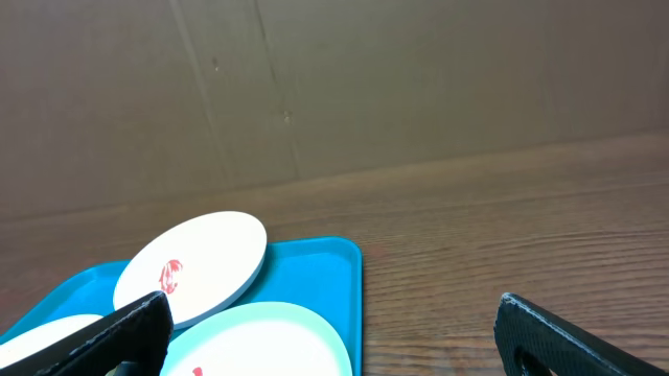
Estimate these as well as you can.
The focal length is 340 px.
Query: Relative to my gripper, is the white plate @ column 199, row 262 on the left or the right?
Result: left
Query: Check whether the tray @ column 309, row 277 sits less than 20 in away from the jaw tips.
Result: yes
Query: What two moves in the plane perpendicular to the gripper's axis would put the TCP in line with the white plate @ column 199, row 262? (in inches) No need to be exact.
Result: left 7 in; down 8 in
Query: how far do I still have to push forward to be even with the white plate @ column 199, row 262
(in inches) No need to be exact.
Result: 11 in
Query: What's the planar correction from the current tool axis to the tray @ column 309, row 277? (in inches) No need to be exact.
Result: left 1 in; down 7 in
